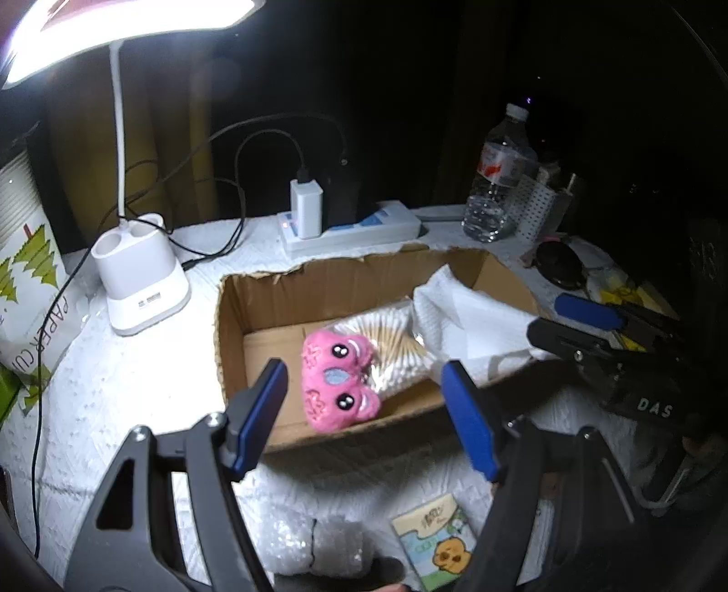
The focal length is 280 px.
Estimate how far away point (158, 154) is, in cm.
31.8
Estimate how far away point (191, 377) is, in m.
0.197
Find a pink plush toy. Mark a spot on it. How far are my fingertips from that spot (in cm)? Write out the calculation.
Where the fingertips would meet: at (361, 366), depth ≈ 13.1 cm
Pink plush toy: at (340, 399), depth ≈ 17.6 cm
Forward = object depth - fingertip depth = 17.6 - 13.1 = 4.5 cm
Right of the fingertips ≈ -1.5 cm
Down from the fingertips ≈ 3.5 cm
Total distance = √(forward² + right² + down²) = √(4.5² + (-1.5)² + 3.5²) = 5.9 cm
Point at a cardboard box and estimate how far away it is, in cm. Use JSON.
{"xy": [266, 315], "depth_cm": 22.8}
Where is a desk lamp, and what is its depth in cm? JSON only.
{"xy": [142, 276], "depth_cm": 22.8}
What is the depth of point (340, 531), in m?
0.136
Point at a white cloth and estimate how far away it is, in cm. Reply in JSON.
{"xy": [466, 325], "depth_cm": 23.3}
